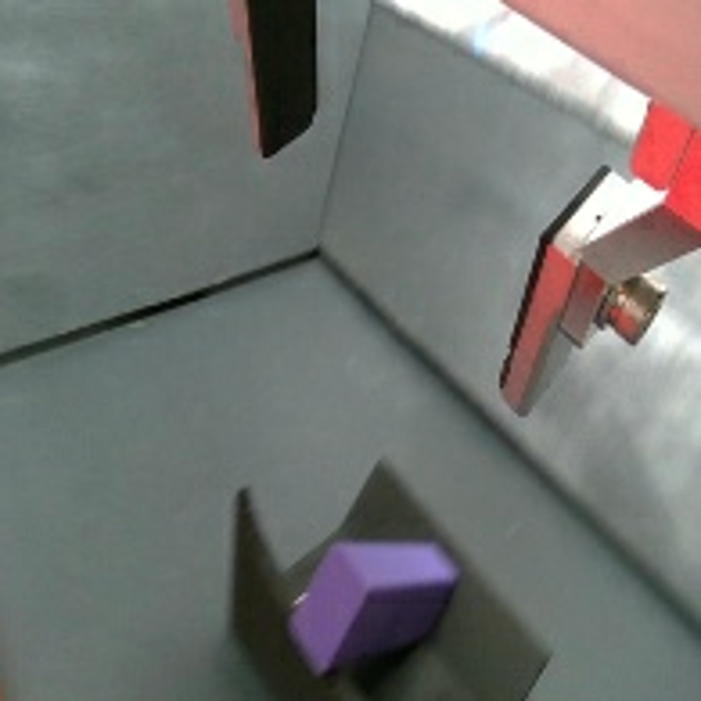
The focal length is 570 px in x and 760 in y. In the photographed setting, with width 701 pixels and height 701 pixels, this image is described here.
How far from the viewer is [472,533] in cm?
36.0

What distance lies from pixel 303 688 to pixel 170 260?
28.7 cm

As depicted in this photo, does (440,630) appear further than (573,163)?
No

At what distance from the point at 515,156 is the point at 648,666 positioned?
0.996 feet

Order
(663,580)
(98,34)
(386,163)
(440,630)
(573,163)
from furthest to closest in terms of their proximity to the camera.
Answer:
(386,163) > (573,163) > (98,34) > (663,580) > (440,630)

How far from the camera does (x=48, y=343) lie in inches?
15.60

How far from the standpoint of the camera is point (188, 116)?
460mm

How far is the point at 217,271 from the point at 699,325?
0.362 meters

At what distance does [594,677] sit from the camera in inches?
12.20

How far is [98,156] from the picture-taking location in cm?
41.6

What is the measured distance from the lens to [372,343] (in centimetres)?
46.8

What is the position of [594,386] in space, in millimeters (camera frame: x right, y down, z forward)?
(174, 19, 397)

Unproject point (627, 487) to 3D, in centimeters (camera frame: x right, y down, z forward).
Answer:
(18.4, 6.8, 37.1)

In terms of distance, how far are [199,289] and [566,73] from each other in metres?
0.386

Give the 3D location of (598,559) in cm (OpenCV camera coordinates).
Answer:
(16.2, 10.2, 36.5)

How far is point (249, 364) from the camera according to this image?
42.3 centimetres

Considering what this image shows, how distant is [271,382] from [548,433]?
0.661ft

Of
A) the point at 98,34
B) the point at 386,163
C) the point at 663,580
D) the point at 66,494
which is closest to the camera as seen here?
the point at 66,494

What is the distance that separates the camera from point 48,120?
0.397m

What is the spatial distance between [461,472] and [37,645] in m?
0.262

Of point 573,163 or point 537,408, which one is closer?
point 537,408

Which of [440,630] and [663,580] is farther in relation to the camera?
[663,580]

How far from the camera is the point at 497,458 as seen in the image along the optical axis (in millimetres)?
408
